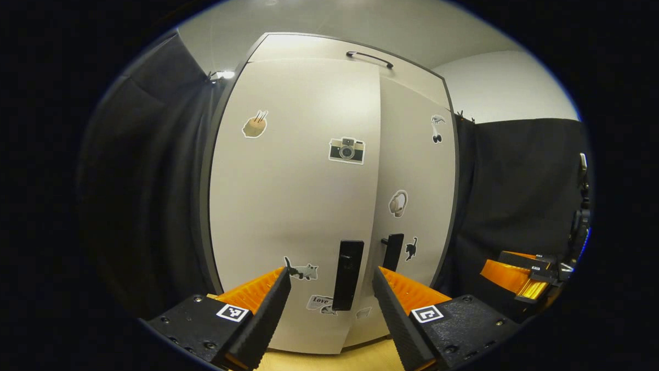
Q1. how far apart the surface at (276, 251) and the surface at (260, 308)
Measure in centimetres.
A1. 10 cm

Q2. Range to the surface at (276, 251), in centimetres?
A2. 17 cm

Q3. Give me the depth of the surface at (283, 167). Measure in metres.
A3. 0.17 m

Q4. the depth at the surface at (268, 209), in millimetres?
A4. 172 mm

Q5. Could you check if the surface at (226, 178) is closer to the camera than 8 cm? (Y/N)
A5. N

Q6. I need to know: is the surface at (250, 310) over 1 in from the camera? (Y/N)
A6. Y

